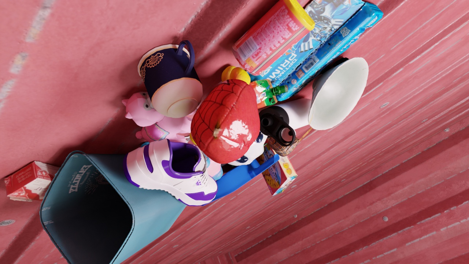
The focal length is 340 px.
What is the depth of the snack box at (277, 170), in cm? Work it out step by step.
Edges: (265, 144), (286, 188)
Physical size ~ 15.2 cm
Size in the image = sqrt((286 - 265)**2 + (188 - 144)**2) = 49 px
Depth = focal length * physical size / size in the image = 340 * 15.2 / 49 = 105.5 cm
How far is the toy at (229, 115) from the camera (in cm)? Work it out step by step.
Edges: (250, 79), (201, 150)
Physical size ~ 14.1 cm
Size in the image = sqrt((250 - 201)**2 + (150 - 79)**2) = 86 px
Depth = focal length * physical size / size in the image = 340 * 14.1 / 86 = 55.7 cm
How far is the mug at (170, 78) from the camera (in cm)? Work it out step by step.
Edges: (161, 45), (179, 118)
Physical size ~ 11.4 cm
Size in the image = sqrt((179 - 161)**2 + (118 - 45)**2) = 75 px
Depth = focal length * physical size / size in the image = 340 * 11.4 / 75 = 51.7 cm
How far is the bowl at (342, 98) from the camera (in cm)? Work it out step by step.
Edges: (363, 58), (312, 128)
Physical size ~ 18.7 cm
Size in the image = sqrt((363 - 312)**2 + (128 - 58)**2) = 87 px
Depth = focal length * physical size / size in the image = 340 * 18.7 / 87 = 73.1 cm
